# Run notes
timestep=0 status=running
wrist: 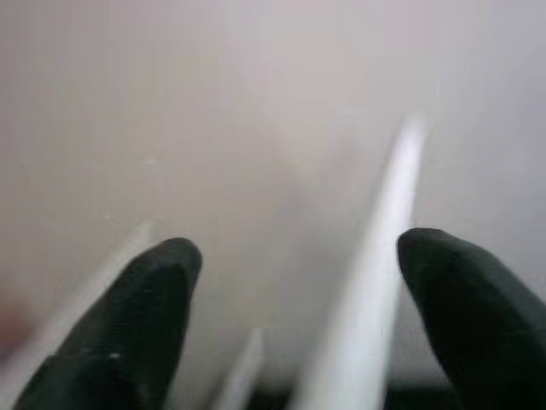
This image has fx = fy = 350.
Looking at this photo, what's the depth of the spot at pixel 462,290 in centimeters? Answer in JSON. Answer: {"answer_cm": 7.1}
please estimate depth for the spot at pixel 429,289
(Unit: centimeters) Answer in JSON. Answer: {"answer_cm": 8.4}
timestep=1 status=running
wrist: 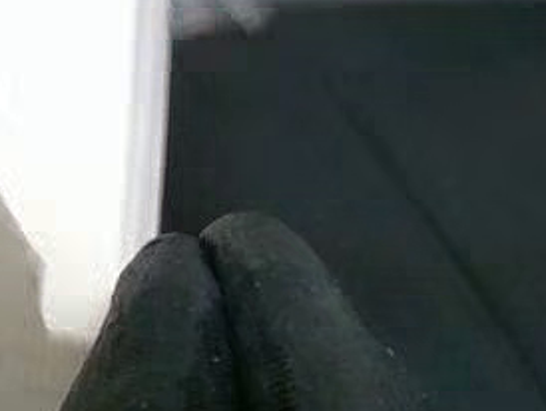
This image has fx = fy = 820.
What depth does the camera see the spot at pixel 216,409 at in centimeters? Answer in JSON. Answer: {"answer_cm": 6.6}
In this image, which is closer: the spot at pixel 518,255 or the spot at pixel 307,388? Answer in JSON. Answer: {"answer": "spot at pixel 307,388"}
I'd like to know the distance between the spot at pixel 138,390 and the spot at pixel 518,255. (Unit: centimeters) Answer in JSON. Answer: {"answer_cm": 40.4}
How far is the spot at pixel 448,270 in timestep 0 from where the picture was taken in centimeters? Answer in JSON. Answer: {"answer_cm": 7.4}
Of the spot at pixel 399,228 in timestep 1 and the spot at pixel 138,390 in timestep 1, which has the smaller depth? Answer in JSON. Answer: {"answer": "spot at pixel 138,390 in timestep 1"}
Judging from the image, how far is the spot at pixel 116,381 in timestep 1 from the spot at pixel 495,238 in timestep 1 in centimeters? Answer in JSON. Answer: {"answer_cm": 41.4}
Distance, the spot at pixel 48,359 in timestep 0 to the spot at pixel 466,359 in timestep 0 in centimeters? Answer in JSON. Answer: {"answer_cm": 8.0}
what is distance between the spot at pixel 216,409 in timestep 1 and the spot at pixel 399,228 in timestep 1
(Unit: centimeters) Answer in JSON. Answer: {"answer_cm": 41.7}
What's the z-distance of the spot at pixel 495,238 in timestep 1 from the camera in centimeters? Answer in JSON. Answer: {"answer_cm": 46.0}
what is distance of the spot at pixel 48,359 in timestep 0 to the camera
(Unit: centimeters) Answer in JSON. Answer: {"answer_cm": 5.9}
